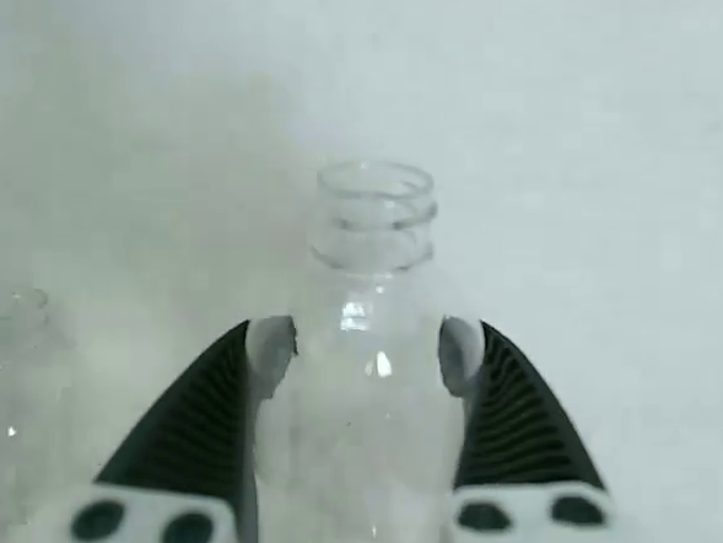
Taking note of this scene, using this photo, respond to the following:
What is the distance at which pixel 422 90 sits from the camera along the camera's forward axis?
0.432 feet

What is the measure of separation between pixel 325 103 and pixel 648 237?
0.298ft

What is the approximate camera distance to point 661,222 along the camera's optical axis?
14.3 centimetres

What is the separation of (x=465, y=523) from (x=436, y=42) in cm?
10.1

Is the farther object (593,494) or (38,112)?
(38,112)

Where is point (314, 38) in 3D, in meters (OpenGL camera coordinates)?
(-0.011, 0.053, -0.128)

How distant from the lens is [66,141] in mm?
141

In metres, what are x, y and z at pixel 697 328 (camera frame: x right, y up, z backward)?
(0.095, -0.016, -0.155)

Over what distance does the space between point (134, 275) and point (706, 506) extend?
195 mm

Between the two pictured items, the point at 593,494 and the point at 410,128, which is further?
the point at 410,128

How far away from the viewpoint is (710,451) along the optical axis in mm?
172

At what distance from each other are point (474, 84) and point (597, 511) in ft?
0.312

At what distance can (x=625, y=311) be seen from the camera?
0.154m

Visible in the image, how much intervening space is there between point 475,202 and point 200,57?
75mm

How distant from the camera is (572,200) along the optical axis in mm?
141

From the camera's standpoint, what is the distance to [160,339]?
0.164 metres

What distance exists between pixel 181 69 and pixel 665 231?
0.129 meters

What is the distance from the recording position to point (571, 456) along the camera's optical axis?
3.48 inches

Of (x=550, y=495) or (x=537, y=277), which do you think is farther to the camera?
(x=537, y=277)

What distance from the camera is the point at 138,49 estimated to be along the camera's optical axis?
13.0cm

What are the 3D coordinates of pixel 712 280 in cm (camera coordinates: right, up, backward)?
(9.6, -0.3, -14.9)
